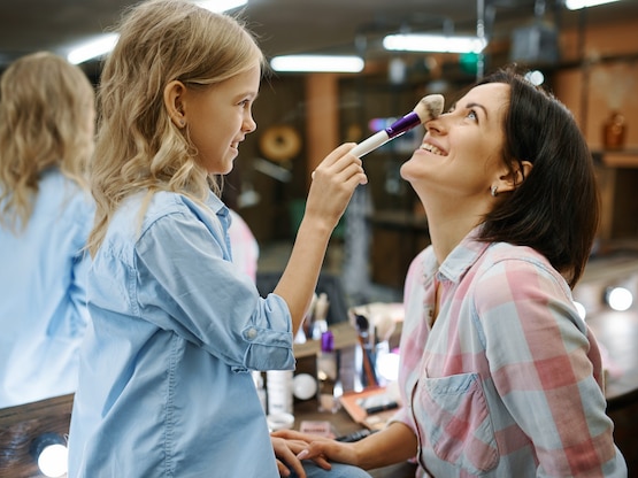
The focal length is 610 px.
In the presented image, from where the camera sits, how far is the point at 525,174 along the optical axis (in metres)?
1.05

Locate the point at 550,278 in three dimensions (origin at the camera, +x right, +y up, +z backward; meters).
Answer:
(0.35, -0.06, -0.94)

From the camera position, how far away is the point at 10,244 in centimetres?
169

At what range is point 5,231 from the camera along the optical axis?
169 cm

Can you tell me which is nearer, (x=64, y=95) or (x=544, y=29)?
(x=64, y=95)

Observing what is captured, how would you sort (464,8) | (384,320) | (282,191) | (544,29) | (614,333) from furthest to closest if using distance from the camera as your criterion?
(282,191) → (544,29) → (464,8) → (614,333) → (384,320)

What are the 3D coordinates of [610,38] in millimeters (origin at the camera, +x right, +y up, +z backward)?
(2657, 1827, -5627)

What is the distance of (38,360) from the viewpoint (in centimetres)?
171

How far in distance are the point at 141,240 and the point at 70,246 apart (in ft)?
3.15

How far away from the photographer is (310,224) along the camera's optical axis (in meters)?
0.92

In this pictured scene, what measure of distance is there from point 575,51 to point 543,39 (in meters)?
0.54

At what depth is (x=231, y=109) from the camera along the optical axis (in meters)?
0.90

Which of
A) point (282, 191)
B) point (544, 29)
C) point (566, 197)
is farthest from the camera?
point (282, 191)

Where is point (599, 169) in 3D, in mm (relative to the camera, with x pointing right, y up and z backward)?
(1624, 403, -3578)

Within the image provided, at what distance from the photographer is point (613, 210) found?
3715 mm

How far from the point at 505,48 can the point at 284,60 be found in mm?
2528

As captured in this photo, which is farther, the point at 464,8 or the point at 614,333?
the point at 464,8

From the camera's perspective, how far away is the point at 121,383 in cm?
84

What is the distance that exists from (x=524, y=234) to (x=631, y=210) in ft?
10.5

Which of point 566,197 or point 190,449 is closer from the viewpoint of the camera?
point 190,449

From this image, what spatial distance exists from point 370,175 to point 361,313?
2817mm

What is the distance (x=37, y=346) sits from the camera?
1707 mm

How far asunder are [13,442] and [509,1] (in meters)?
3.37
